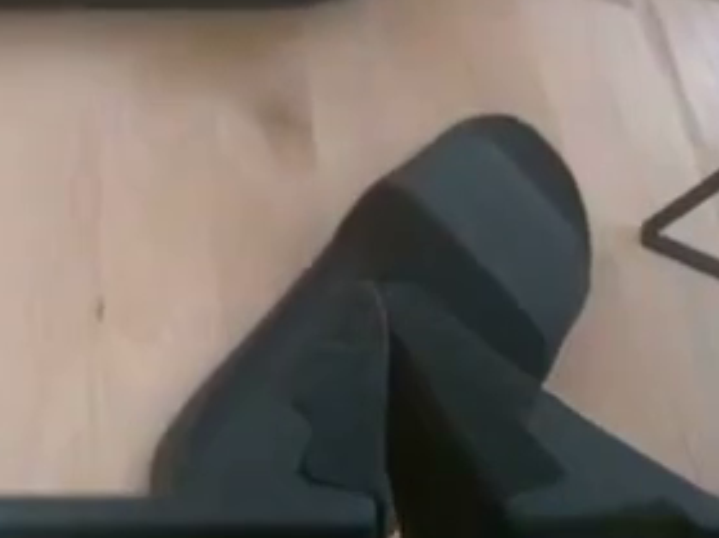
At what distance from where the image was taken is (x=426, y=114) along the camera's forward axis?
1.334ft

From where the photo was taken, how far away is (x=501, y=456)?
0.07 meters

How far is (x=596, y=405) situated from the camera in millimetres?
367

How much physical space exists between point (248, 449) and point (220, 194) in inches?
10.96

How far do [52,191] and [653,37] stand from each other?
1.268 feet

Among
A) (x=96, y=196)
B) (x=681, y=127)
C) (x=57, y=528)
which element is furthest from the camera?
(x=681, y=127)

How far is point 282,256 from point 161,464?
0.10 metres

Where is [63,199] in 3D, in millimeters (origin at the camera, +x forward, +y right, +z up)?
(304, -110, 26)

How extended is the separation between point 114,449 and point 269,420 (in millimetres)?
221

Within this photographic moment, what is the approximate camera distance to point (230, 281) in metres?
0.32

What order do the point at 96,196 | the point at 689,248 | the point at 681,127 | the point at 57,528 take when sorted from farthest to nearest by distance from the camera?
1. the point at 681,127
2. the point at 689,248
3. the point at 96,196
4. the point at 57,528

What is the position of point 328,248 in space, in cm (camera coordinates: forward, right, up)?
(31.0, -1.2, 0.8)

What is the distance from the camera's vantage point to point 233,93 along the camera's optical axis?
361 mm

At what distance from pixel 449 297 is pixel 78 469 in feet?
0.44

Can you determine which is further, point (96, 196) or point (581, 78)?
point (581, 78)

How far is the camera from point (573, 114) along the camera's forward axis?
45.4 centimetres

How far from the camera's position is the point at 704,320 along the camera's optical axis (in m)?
0.42

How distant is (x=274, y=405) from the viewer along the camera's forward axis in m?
0.07

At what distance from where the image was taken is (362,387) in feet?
0.25

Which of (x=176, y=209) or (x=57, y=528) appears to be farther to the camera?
(x=176, y=209)

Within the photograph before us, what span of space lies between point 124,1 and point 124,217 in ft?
0.34

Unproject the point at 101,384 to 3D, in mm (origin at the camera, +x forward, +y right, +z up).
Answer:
(280, -87, -39)
